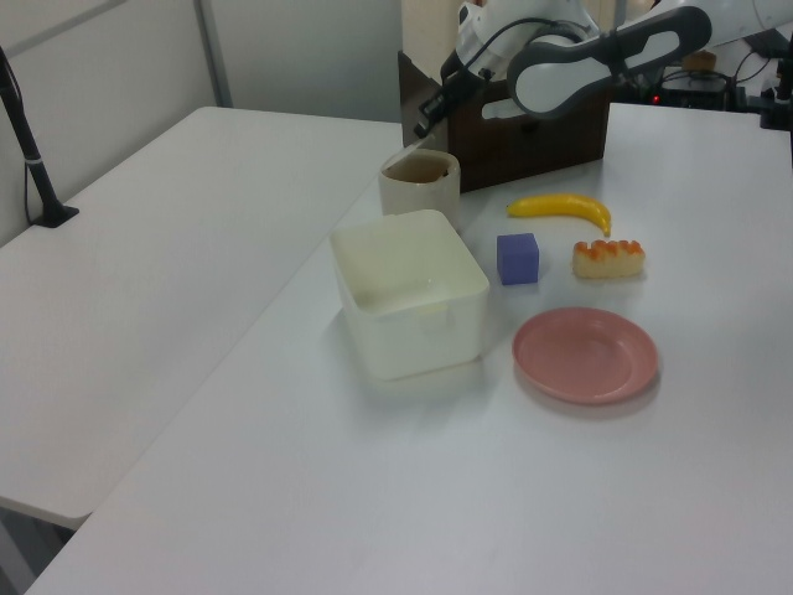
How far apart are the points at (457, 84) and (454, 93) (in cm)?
1.6
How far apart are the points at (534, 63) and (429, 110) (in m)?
0.234
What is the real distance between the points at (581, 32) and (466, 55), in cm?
16.9
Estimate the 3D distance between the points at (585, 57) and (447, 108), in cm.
29.5
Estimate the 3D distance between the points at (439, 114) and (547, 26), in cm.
23.8
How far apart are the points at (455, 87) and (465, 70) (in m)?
0.030
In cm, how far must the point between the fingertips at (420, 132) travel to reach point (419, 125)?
2.4
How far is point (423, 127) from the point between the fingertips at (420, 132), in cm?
2.7
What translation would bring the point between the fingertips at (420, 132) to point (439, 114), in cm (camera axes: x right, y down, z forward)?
2.8, -1.4, -6.2
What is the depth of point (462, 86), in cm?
114.4
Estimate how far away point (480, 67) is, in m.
1.103
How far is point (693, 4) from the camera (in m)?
0.890
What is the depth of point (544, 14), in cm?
102.2
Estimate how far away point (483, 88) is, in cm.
115.6
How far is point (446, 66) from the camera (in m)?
1.155
